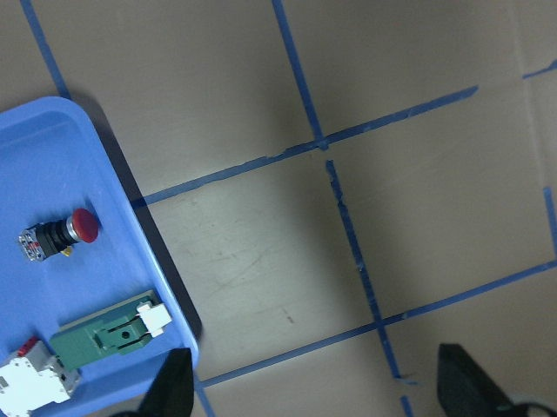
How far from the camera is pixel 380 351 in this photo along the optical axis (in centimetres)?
51.1

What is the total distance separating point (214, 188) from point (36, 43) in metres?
0.23

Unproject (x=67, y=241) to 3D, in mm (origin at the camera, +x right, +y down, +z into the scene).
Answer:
(-222, 32, 420)

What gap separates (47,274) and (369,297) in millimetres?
376

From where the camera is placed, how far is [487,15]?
16.97 inches

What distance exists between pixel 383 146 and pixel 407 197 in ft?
0.22

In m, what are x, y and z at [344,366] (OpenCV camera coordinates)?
(0.080, 0.198, 0.511)

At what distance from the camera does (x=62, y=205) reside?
1.448ft

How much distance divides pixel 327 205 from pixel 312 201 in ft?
0.06

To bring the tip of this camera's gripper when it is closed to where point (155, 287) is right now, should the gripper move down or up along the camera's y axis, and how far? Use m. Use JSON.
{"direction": "down", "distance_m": 0.026}

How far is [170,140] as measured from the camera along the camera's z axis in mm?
435

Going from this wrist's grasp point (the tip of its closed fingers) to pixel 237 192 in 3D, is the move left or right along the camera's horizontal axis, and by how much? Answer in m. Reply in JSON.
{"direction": "left", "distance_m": 0.062}

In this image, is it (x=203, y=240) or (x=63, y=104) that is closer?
(x=63, y=104)

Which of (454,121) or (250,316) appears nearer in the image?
(454,121)

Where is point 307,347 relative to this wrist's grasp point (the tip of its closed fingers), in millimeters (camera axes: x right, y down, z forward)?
(21, 113, 341)

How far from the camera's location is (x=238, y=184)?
0.45 metres

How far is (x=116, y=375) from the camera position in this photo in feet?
1.58

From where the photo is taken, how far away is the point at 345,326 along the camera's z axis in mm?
499

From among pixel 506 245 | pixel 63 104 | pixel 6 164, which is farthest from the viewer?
pixel 506 245

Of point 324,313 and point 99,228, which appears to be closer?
point 99,228

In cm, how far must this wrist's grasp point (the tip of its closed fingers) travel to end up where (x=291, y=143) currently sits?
31.3

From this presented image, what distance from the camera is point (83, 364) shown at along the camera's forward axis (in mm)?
450

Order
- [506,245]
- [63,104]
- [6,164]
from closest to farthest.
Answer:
[63,104] < [6,164] < [506,245]

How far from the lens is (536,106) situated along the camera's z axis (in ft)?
1.50

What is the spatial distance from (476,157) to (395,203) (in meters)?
0.11

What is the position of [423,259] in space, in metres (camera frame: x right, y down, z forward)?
(0.172, 0.060, 0.488)
